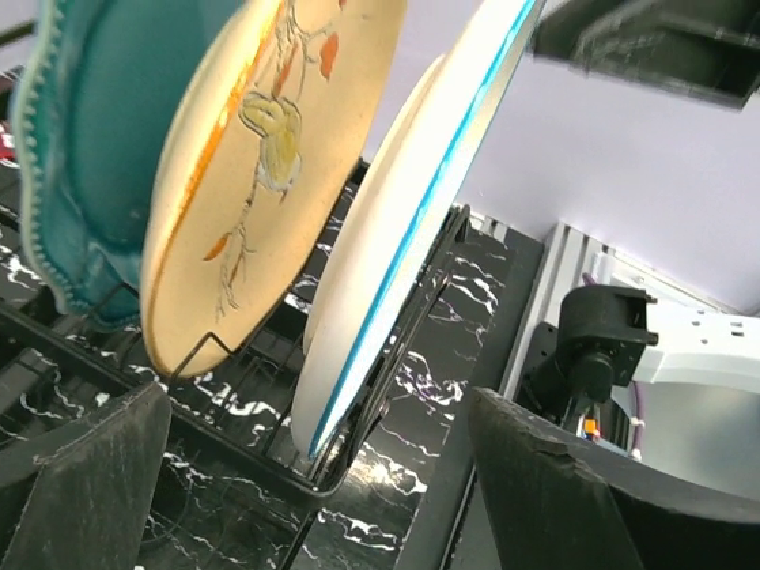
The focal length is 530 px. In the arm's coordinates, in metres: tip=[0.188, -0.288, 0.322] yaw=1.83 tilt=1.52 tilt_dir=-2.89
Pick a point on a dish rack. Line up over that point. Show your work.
Dish rack: at (272, 483)
Spot straight below the gripper: (304, 438)
Gap right in the image ≈ -0.005 m
Gap up in the image ≈ 0.002 m
Image right, in the arm's axes = (cos(yaw), sin(yaw)) = (cos(1.83), sin(1.83)) = (-0.256, 0.967)
Image up, in the arm's axes = (-sin(yaw), cos(yaw)) = (-0.967, -0.256)
Move = gap right * image right + gap up * image up = -0.005 * (-0.256, 0.967) + 0.002 * (-0.967, -0.256) = (-0.001, -0.005) m
Goal = tip + move = (0.188, -0.288) + (-0.001, -0.005) = (0.187, -0.293) m
Length of the move = sqrt((-0.001)^2 + (-0.005)^2) = 0.005 m
Lined up before moving (within 0.02 m)? 0.005 < 0.02, so yes
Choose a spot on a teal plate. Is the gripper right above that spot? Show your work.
Teal plate: at (112, 64)
Spot straight below the gripper: (304, 438)
Gap right in the image ≈ -0.082 m
Gap up in the image ≈ 0.112 m
Image right, in the arm's axes = (cos(yaw), sin(yaw)) = (cos(1.83), sin(1.83)) = (-0.256, 0.967)
Image up, in the arm's axes = (-sin(yaw), cos(yaw)) = (-0.967, -0.256)
Move = gap right * image right + gap up * image up = -0.082 * (-0.256, 0.967) + 0.112 * (-0.967, -0.256) = (-0.087, -0.108) m
Goal = tip + move = (0.188, -0.288) + (-0.087, -0.108) = (0.101, -0.396) m
Length of the move = sqrt((-0.087)^2 + (-0.108)^2) = 0.139 m
Lined up (within 0.02 m)? 0.139 >= 0.02, so no
